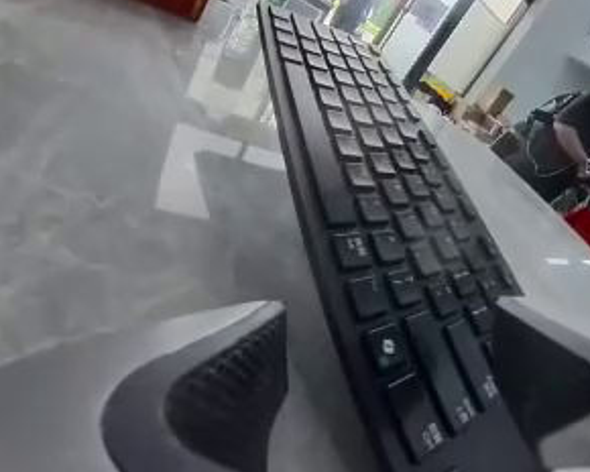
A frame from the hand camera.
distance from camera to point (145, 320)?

Somewhere near 4.5 in.

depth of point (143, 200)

About 5.8 in.

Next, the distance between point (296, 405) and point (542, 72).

Straight line: 206.9 in.

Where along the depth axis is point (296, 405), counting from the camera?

Point (296, 405) sits about 4.5 in away.

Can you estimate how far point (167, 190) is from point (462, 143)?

roughly 26.8 in

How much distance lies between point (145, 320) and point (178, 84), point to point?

Roughly 7.3 in.

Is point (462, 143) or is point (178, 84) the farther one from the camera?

Point (462, 143) is deeper.

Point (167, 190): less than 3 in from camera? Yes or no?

no

